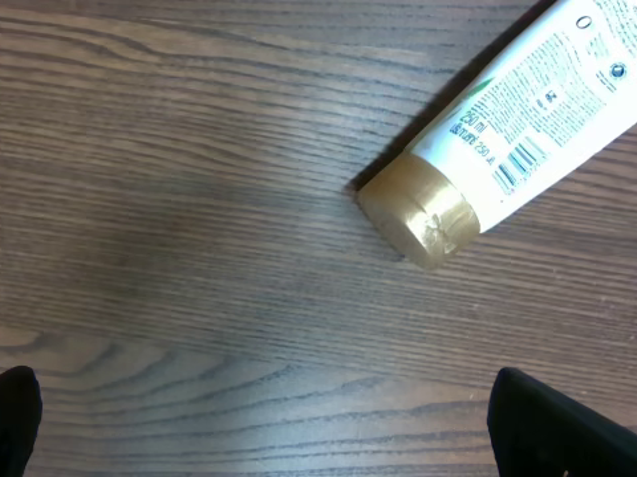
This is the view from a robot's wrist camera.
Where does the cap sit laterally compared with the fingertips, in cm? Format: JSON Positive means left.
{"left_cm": -6.1}
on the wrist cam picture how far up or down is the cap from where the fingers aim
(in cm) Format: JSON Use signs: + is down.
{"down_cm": -1.1}
